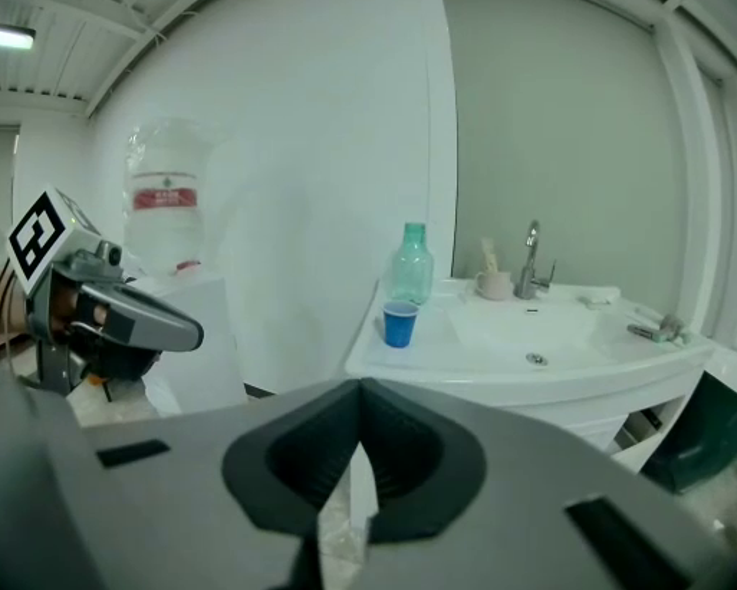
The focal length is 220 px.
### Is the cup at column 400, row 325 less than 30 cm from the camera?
no

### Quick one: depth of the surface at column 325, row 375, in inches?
39.9 in

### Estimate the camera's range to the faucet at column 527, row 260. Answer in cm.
62.9 cm

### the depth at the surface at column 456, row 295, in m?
0.729 m

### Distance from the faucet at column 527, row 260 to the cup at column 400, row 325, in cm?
55.0 cm

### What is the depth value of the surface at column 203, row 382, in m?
0.604 m

